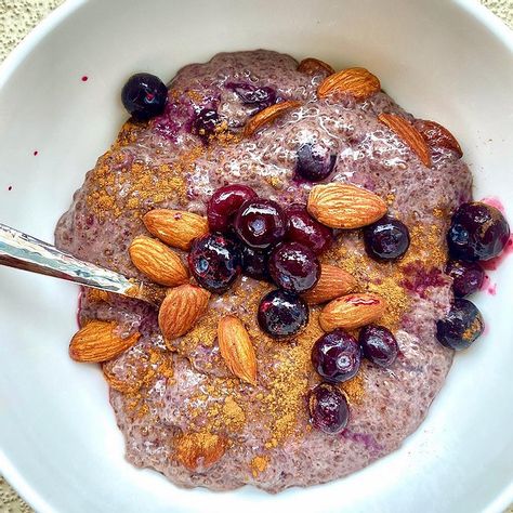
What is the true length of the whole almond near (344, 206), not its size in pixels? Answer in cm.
2.2 cm
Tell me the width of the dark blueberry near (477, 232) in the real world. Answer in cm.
1.8 cm
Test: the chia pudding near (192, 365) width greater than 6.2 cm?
yes
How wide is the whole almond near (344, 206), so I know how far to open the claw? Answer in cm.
1.2 cm
